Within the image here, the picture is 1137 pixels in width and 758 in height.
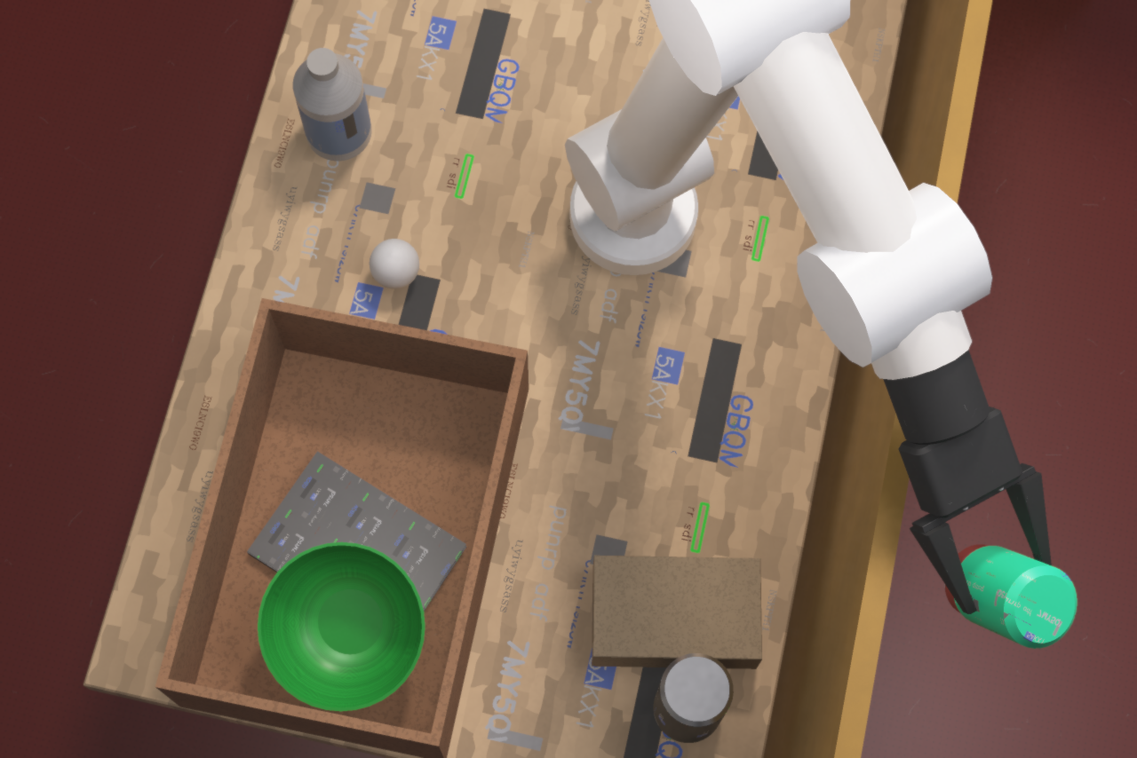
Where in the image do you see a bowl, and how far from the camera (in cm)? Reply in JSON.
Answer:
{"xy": [341, 626], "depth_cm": 180.0}

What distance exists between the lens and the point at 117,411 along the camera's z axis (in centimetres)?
254.8

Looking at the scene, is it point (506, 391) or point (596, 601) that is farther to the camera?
point (506, 391)

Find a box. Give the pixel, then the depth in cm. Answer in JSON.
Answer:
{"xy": [676, 611], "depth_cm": 177.1}

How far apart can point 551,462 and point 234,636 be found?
352 mm

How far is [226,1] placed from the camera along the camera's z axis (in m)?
2.75

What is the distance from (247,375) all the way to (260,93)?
102.3 centimetres

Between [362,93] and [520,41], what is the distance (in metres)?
0.21

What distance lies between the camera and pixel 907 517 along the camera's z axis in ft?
8.24

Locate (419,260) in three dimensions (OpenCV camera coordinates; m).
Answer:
(-0.154, -0.122, 1.939)

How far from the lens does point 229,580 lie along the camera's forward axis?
1.83 metres

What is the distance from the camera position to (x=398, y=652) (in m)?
1.78

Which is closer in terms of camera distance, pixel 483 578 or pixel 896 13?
pixel 483 578

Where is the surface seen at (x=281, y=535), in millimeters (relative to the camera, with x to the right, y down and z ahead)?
(-280, 153, 1832)

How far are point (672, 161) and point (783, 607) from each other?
459 millimetres

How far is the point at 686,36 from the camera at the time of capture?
133.8 cm

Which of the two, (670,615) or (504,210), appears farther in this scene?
(504,210)

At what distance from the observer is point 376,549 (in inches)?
71.98

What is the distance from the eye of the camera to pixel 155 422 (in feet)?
8.34
